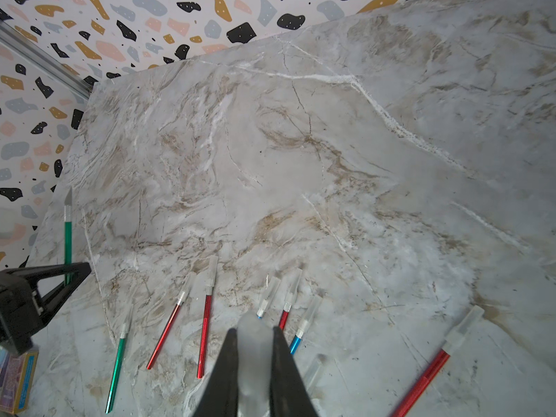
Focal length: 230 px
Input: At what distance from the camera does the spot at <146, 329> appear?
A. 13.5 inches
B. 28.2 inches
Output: A
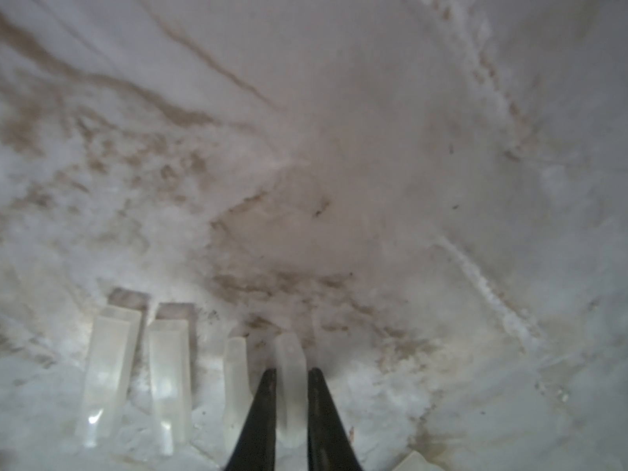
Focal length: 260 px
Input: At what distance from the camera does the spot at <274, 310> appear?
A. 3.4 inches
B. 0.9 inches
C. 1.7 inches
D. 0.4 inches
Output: A
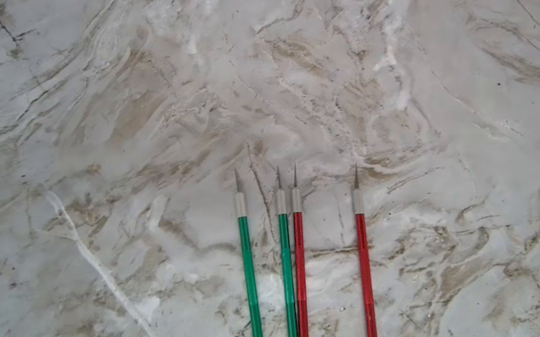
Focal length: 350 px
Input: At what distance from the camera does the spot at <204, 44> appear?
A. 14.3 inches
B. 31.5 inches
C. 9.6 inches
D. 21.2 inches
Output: A
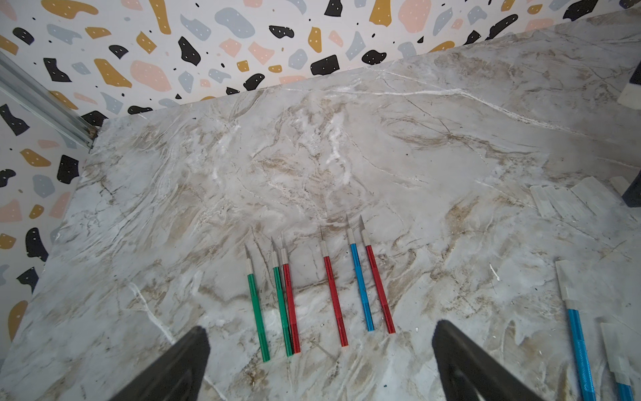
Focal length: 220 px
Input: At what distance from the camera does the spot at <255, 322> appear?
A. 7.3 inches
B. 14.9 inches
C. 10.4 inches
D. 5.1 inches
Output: C
